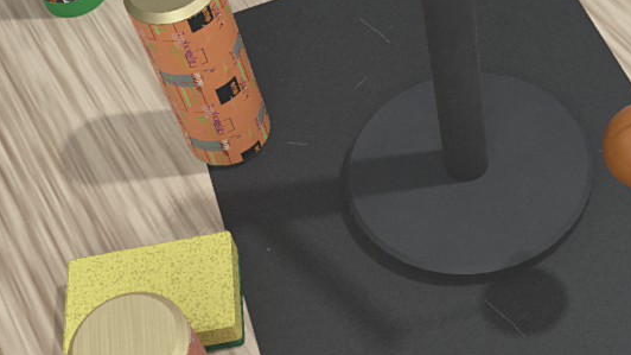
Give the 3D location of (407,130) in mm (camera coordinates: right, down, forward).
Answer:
(55, -29, 641)

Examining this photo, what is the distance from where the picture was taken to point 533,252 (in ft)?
1.894

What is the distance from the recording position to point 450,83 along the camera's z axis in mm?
543

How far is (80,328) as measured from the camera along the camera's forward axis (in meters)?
0.459

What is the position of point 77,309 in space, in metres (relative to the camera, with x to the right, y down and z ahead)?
(-0.131, 0.072, 0.595)

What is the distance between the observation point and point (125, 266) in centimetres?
60.6

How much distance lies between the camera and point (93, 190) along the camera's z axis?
677 mm

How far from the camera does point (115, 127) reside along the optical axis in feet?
2.313

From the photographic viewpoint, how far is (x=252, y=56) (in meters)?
0.719

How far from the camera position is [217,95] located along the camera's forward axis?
613 mm

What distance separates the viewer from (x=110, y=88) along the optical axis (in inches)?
28.60
